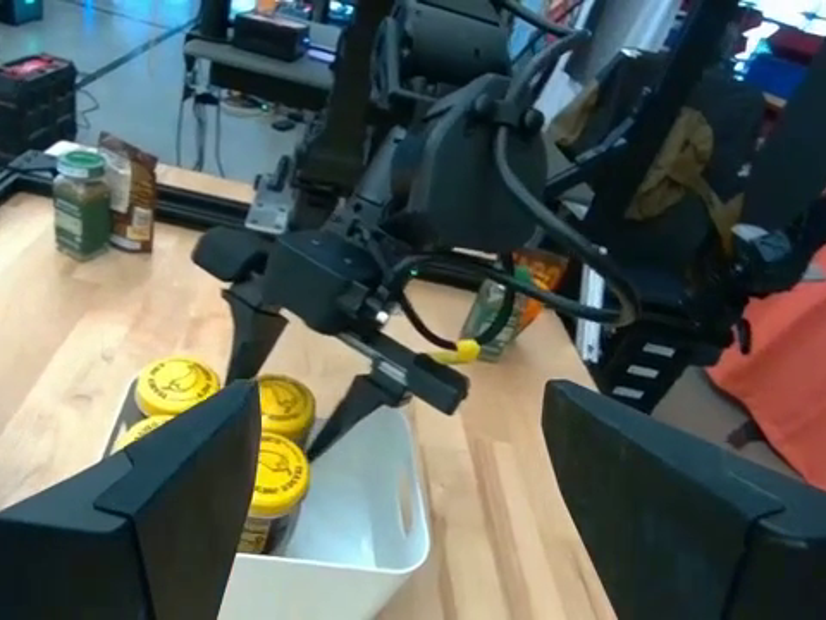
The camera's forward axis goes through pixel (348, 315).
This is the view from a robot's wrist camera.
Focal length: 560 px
[request] how far away is the yellow-lidded jar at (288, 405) from the gripper's fingertips in x, y and z? use centimetres and camera axes x right, y up, z backward, measuring from the fingertips.
[reply] -4.7, -3.6, -23.0
[request] Could you work out the 3D offset from the gripper's fingertips to the lid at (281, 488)? Three numbers please, in centimetres, along the camera axes: x right, y up, z backward.
[reply] -4.5, -7.1, -18.1
